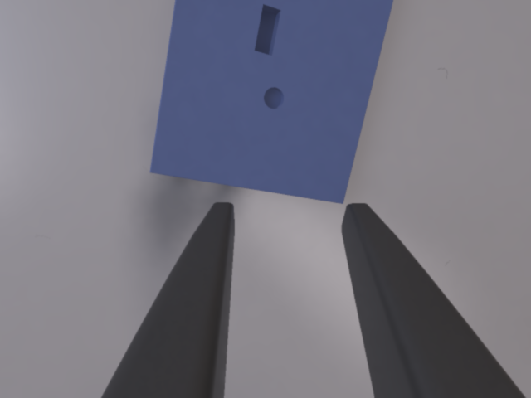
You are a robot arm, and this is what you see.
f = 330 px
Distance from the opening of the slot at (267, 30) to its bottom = 8 mm
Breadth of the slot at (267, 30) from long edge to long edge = 9 mm
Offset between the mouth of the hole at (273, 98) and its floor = 4 mm
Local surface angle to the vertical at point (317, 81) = 90°
